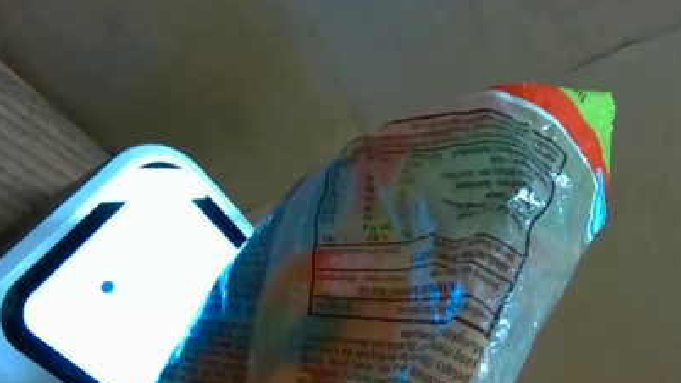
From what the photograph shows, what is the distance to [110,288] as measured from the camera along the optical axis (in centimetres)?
20.2

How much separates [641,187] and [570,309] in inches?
4.23

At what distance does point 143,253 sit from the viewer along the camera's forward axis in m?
0.211

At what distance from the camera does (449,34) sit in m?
0.240

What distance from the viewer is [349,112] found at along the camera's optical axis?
0.278 metres

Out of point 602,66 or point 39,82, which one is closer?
point 602,66

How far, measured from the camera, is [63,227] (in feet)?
0.640

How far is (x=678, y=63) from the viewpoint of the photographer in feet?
0.736

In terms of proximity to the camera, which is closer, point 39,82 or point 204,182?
point 204,182

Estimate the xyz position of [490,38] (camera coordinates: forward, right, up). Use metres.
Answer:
(0.236, 0.065, 0.066)

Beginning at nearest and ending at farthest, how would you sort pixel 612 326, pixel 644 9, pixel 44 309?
pixel 44 309 < pixel 644 9 < pixel 612 326

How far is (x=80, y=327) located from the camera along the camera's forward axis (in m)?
0.194

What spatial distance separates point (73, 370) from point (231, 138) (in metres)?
0.146

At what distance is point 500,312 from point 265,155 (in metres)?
0.240

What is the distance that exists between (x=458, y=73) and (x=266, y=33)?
0.088 m

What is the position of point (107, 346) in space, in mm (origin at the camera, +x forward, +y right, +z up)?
(199, -82, -55)

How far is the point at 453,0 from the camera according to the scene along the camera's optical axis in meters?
0.229
